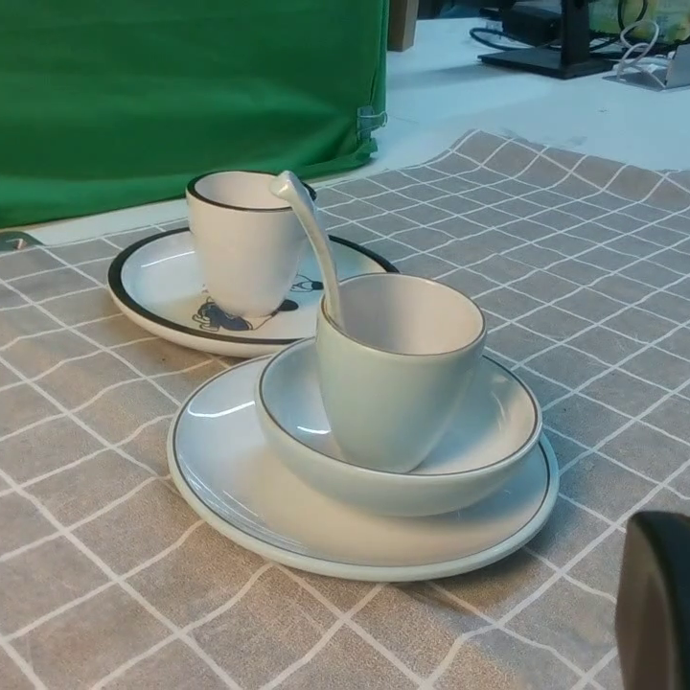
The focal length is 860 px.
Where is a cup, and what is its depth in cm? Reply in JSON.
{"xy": [398, 362], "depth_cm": 34.7}
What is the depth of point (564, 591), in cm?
36.1
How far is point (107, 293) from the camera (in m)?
0.561
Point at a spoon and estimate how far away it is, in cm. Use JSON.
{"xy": [287, 185], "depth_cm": 35.8}
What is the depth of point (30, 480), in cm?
39.0
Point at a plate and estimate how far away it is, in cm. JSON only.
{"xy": [154, 279], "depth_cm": 56.1}
